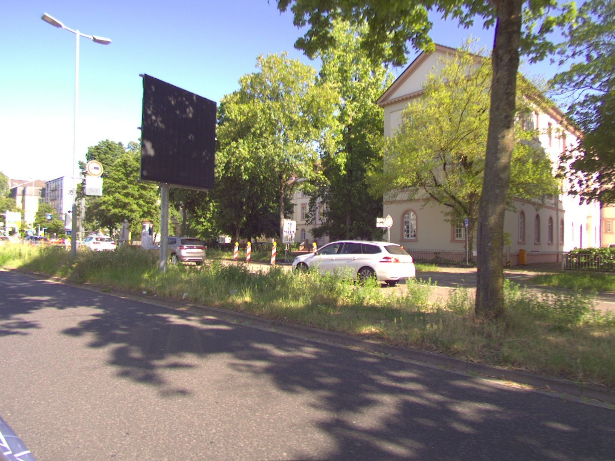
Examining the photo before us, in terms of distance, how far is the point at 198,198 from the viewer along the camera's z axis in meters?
38.5

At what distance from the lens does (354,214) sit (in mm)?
34453

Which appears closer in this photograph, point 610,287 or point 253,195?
point 610,287

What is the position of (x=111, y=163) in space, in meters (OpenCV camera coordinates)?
(-29.91, -9.89, 57.54)

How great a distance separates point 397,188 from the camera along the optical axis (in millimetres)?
24612

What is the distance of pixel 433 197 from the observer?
27994 mm

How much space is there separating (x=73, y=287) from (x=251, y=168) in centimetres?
1853

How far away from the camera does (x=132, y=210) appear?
47504 millimetres

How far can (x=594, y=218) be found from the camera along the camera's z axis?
140 ft

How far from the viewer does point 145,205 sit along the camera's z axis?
4839cm

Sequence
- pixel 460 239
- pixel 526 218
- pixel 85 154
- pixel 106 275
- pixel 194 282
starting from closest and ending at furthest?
pixel 194 282 → pixel 106 275 → pixel 460 239 → pixel 526 218 → pixel 85 154

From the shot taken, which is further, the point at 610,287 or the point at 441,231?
the point at 441,231

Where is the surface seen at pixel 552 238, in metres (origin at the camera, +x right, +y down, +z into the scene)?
(20.88, 0.64, 33.39)

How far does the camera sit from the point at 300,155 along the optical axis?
26323 millimetres

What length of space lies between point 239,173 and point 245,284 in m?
23.3

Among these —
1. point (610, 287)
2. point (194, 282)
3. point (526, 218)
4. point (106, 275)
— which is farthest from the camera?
point (526, 218)

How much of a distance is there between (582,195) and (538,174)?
27.9m

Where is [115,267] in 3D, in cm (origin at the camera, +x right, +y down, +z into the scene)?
(-592, 110, 1160)

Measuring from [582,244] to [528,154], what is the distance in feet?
92.2

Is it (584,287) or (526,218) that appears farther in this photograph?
(526,218)

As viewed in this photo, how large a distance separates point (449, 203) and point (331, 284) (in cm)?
1925

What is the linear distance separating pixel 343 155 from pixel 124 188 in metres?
31.5

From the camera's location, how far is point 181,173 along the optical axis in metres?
10.7
